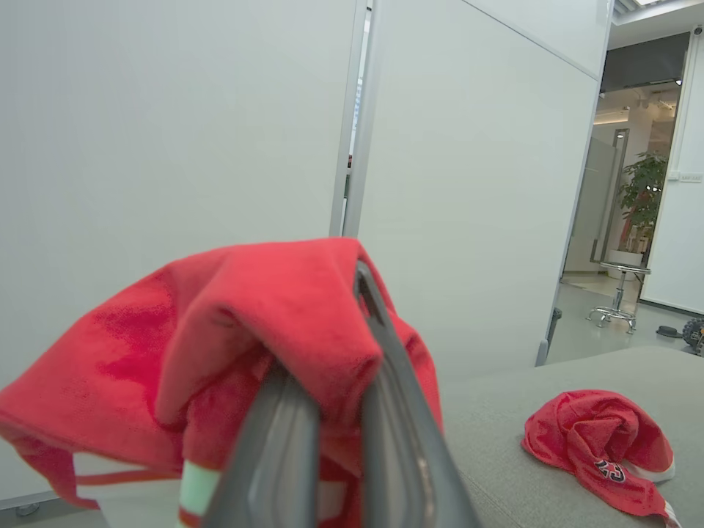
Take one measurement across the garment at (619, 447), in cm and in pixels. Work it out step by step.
Real size ≈ 12.0 cm
Endpoints: (591, 491), (643, 410)
Apparent size = √((643 − 591)² + (491 − 410)²) = 96 px
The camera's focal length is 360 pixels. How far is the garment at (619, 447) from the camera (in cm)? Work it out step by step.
Depth = focal length × real size / apparent size = 360 × 12.0 / 96 = 45.0 cm
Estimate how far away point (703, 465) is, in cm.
48.3
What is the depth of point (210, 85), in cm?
65.6
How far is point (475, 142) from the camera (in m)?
1.012
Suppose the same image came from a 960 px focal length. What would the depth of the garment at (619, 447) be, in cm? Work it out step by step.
Depth = focal length × real size / apparent size = 960 × 12.0 / 96 = 120.0 cm
